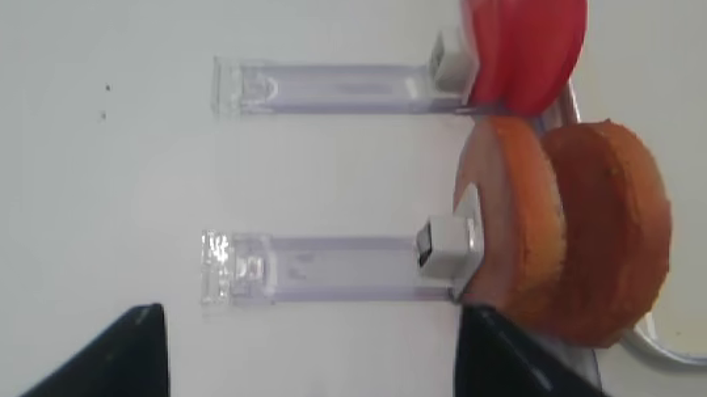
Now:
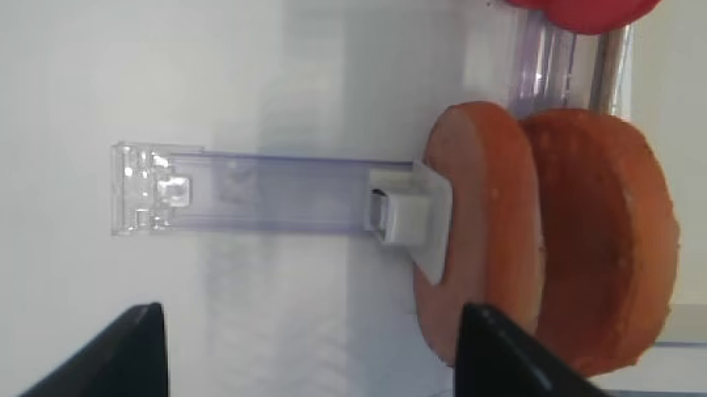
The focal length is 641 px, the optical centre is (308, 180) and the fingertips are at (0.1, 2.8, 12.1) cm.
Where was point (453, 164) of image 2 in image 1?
[477, 172]
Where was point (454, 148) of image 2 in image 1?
[477, 159]
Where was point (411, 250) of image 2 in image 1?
[454, 282]
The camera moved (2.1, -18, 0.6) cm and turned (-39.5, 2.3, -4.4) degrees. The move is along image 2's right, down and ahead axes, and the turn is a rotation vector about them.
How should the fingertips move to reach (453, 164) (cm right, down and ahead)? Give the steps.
Match in image 1: (477, 172)
Lens distortion: small
With the camera's turn undone = (477, 172) rotated by (39.5, -2.3, 4.4) degrees = (515, -339)
Parallax in y = -339 - 164 = -503 px
Pixels from centre = -339 - 180 = -519 px
Depth = (focal length * move down - pixels from centre * move ahead) / parallax = (641 * (-18) - (-519) * 0.6) / (-503) = (-11538 - (-311.4)) / (-503) = -11226.6 / (-503) = 22.3 cm
Right of the camera = (x - centre x) * depth / focal length = (453 - 308) * 22.3 / 641 = 5.0 cm
Down from the camera = (y - centre y) * depth / focal length = (164 - 180) * 22.3 / 641 = -0.6 cm
Offset = (right, down, depth) - fingertips = (5.0, -0.6, 22.3) - (0.1, 2.8, 12.1) = (4.9, -3.4, 10.2) cm
Would closing now pinch that exact spot? no
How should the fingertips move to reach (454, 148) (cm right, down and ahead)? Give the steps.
Match in image 1: (477, 159)
Lens distortion: small
With the camera's turn undone = (477, 159) rotated by (39.5, -2.3, 4.4) degrees = (520, -361)
Parallax in y = -361 - 148 = -509 px
Pixels from centre = -361 - 180 = -541 px
Depth = (focal length * move down - pixels from centre * move ahead) / parallax = (641 * (-18) - (-541) * 0.6) / (-509) = (-11538 - (-324.6)) / (-509) = -11213.4 / (-509) = 22.0 cm
Right of the camera = (x - centre x) * depth / focal length = (454 - 308) * 22.0 / 641 = 5.0 cm
Down from the camera = (y - centre y) * depth / focal length = (148 - 180) * 22.0 / 641 = -1.1 cm
Offset = (right, down, depth) - fingertips = (5.0, -1.1, 22.0) - (0.1, 2.8, 12.1) = (4.9, -3.9, 9.9) cm
Would closing now pinch that exact spot? no
